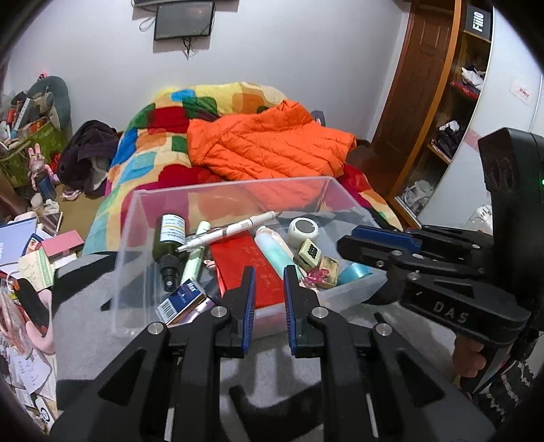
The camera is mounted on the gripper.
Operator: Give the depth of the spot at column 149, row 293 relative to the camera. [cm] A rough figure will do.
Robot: 18 centimetres
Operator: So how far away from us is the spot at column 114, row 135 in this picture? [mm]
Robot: 688 millimetres
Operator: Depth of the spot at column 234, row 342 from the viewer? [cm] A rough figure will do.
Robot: 7 centimetres
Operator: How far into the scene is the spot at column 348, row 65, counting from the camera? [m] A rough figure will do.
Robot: 1.51 metres
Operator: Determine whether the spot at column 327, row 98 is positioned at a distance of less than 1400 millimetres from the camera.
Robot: no
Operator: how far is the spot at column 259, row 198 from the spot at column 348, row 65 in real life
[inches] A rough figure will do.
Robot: 81 inches
